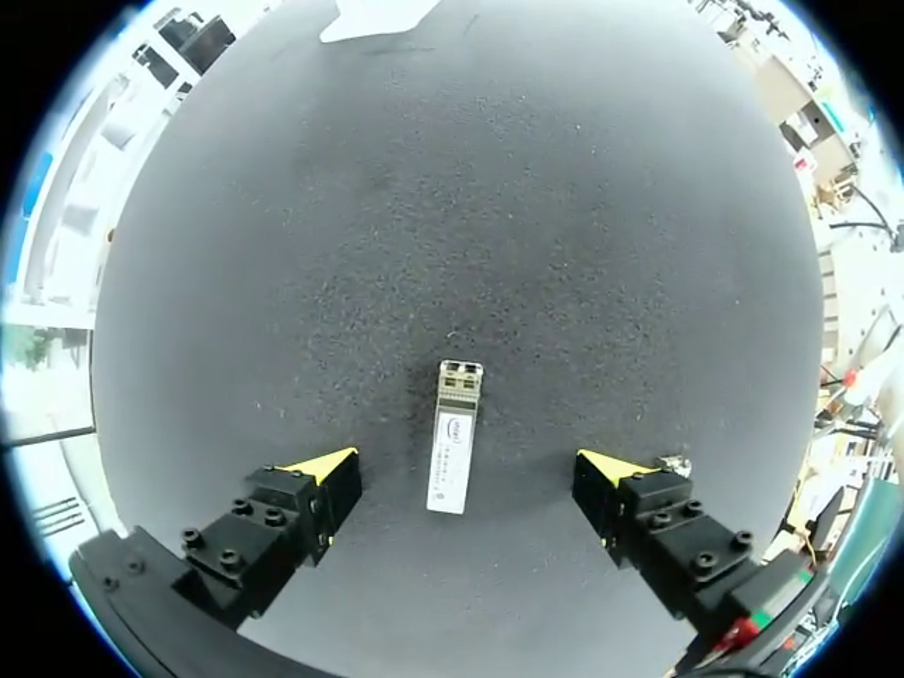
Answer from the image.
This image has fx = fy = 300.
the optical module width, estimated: 13 millimeters.
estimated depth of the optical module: 95 millimeters.
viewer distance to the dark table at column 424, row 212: 106 millimeters.
